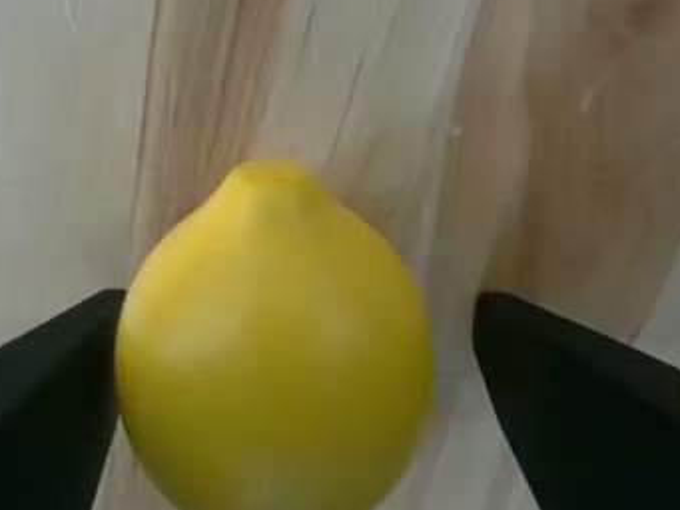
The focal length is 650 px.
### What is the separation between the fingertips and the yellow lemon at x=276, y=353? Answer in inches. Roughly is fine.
1 inch

